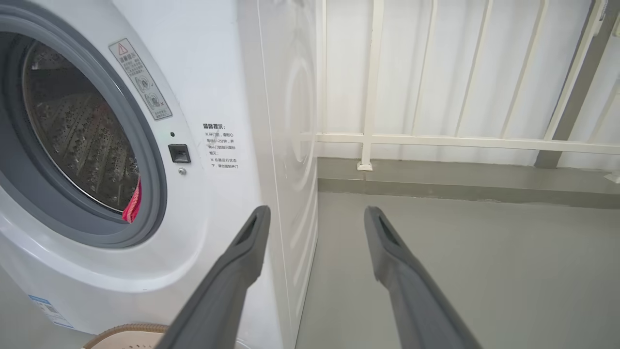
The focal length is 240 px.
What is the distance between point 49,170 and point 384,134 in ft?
3.873

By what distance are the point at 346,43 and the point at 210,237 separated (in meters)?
1.099

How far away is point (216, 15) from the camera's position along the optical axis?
18.7cm

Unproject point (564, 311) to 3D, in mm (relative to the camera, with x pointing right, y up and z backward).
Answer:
(659, -311, -573)

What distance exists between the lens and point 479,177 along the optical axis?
1.108 m

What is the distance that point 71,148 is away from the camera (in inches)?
21.03

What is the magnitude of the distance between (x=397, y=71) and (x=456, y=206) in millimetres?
678

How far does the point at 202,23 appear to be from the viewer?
0.191m

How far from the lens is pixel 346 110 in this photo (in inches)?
47.09

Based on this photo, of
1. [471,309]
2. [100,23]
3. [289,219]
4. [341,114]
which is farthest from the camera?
[341,114]

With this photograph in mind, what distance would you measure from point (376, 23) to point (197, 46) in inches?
37.93

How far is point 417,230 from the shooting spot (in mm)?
893

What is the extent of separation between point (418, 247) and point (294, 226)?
563 mm

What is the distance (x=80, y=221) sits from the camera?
0.399 m

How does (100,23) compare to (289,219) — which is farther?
(289,219)

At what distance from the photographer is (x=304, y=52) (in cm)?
43.9

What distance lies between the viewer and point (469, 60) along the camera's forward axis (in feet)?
3.404

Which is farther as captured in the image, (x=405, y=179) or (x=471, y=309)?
(x=405, y=179)

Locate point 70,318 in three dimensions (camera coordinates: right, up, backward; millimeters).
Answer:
(-542, -287, -508)

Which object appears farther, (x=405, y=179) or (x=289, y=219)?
(x=405, y=179)

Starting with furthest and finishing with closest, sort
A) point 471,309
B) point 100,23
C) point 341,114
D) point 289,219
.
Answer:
1. point 341,114
2. point 471,309
3. point 289,219
4. point 100,23

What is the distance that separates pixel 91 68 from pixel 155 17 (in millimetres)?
111

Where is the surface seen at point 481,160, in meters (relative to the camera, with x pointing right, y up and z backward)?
(0.911, 0.169, -1.242)
